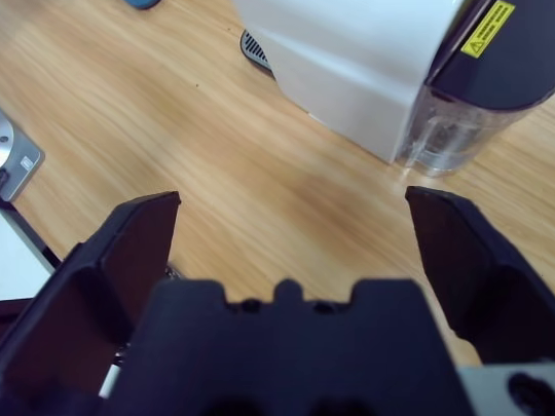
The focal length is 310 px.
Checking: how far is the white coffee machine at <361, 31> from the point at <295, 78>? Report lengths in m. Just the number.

0.136

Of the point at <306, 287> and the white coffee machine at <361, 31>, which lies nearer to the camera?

white coffee machine at <361, 31>

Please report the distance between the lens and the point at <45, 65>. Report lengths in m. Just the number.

0.543

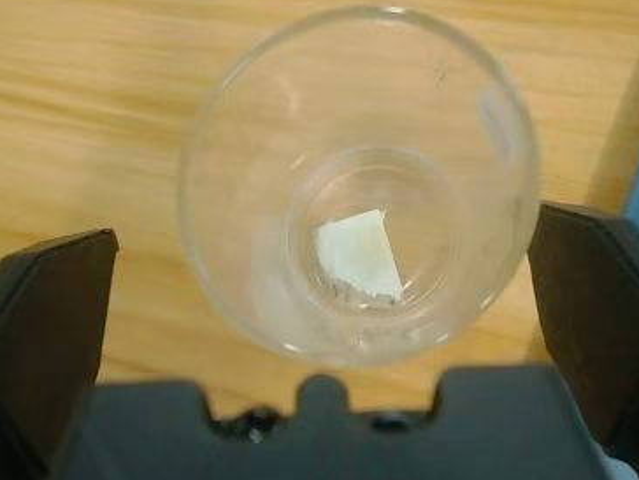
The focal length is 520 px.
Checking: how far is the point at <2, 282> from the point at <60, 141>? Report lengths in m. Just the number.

0.153

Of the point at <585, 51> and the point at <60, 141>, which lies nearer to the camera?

point at <585, 51>

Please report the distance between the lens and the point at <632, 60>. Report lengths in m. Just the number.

0.178

